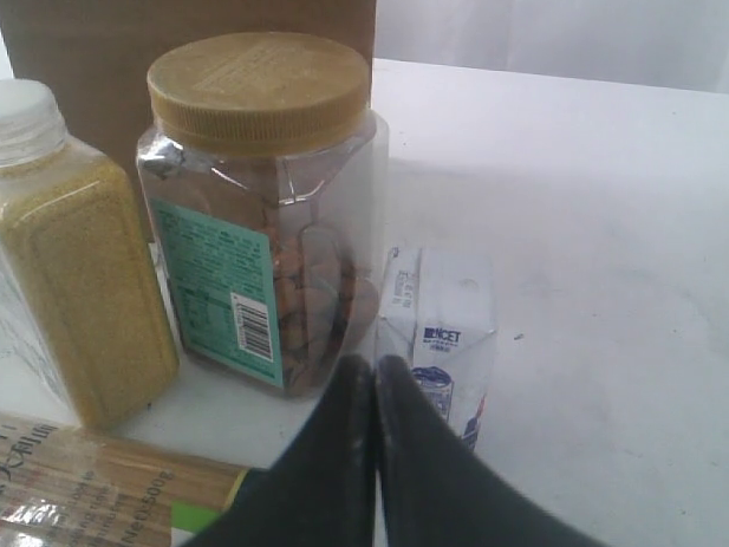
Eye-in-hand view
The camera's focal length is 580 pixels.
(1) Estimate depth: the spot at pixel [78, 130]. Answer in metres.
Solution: 0.343
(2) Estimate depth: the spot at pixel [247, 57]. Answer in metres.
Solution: 0.260
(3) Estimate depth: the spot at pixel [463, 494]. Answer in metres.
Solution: 0.072
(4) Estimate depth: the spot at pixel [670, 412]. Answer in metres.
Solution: 0.314
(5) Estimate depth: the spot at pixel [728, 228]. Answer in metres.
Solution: 0.448
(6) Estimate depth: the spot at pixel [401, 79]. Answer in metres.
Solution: 0.672
